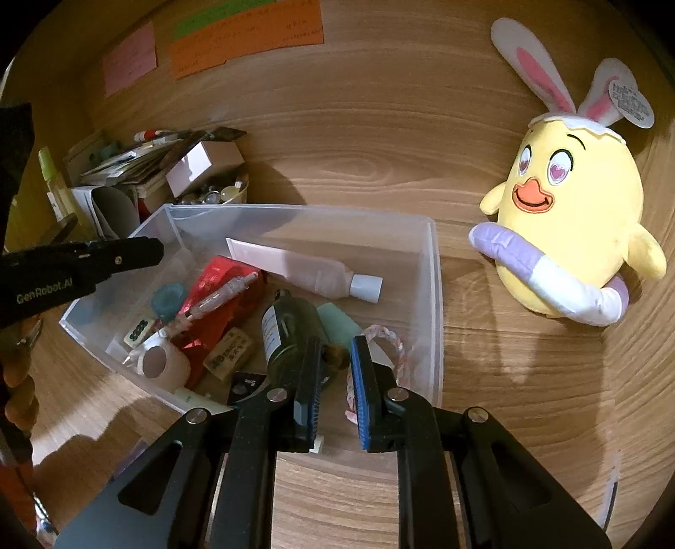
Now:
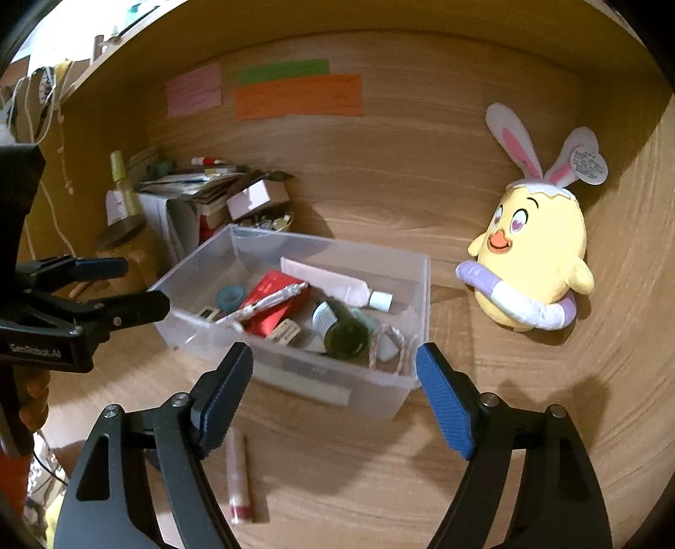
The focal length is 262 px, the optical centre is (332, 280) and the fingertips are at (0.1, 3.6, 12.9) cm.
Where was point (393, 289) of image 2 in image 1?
[384, 268]
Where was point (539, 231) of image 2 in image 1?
[587, 183]
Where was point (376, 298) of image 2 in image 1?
[360, 285]
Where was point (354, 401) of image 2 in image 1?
[331, 452]
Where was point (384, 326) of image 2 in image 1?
[373, 329]
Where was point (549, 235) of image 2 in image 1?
[601, 189]
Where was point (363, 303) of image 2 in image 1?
[340, 293]
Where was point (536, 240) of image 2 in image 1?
[585, 196]
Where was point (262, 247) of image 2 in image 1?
[209, 227]
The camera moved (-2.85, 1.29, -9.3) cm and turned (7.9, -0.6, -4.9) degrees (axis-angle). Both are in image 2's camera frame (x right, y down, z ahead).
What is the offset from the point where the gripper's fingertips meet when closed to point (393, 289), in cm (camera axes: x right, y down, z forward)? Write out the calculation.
Match in image 1: (384, 268)
Lens distortion: small
With the camera's turn undone = (384, 268) rotated by (-7.9, 0.6, 4.9) degrees = (386, 309)
Shift in y = 309 − 289 = 20 px
Pixels from centre = 309 − 280 = 29 px
Depth = (focal length × move down − pixels from centre × move ahead) ÷ shift = (262 × 1.29 − 29 × (-9.3)) ÷ 20 = (337.98 − (-269.7)) ÷ 20 = 607.68 ÷ 20 = 30.4 cm
Right of the camera = (x − centre x) × depth ÷ focal length = (393 − 332) × 30.4 ÷ 262 = 7.1 cm
Down from the camera = (y − centre y) × depth ÷ focal length = (289 − 280) × 30.4 ÷ 262 = 1.0 cm
Offset = (right, down, depth) − fingertips = (7.1, 1.0, 30.4) − (0.1, 3.6, 12.9) = (7.0, -2.6, 17.5) cm
Between the fingers? no
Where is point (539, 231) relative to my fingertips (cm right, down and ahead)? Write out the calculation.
Match in image 1: (587, 183)
Lens distortion: too large to triangulate
Estimated depth ≈ 19.7 cm
Right of the camera ≈ 20.6 cm
Down from the camera ≈ -4.9 cm
Offset = (right, down, depth) − fingertips = (20.6, -4.9, 19.7) − (0.1, 3.6, 12.9) = (20.5, -8.5, 6.8) cm
Between the fingers? no
